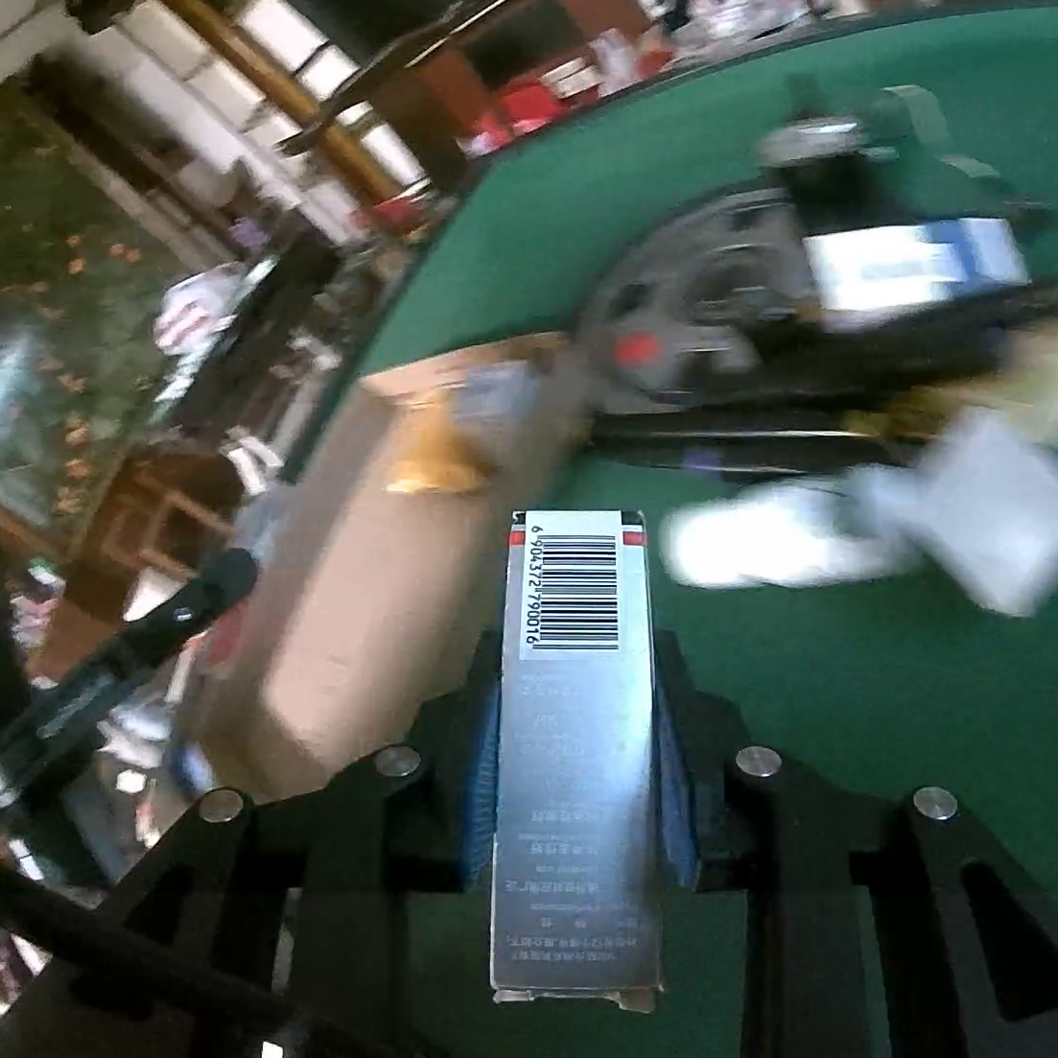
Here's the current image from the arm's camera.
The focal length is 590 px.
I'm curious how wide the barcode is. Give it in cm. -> 1.8 cm
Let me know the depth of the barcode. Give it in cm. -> 11.3 cm
